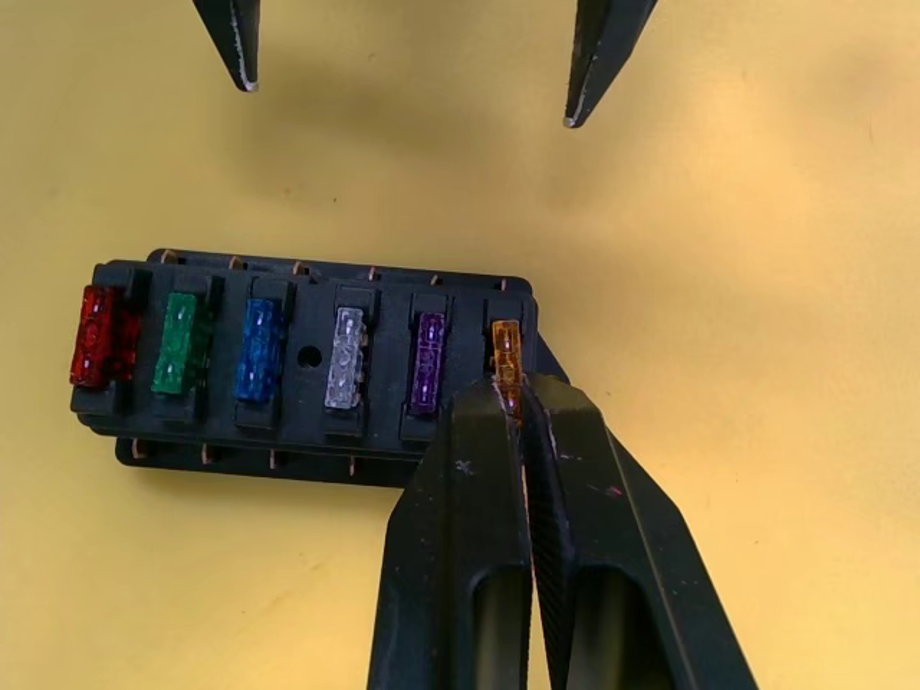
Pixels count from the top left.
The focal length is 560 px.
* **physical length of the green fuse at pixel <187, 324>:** 1.8 cm
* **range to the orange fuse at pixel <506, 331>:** 10.5 cm
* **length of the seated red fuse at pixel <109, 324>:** 1.8 cm
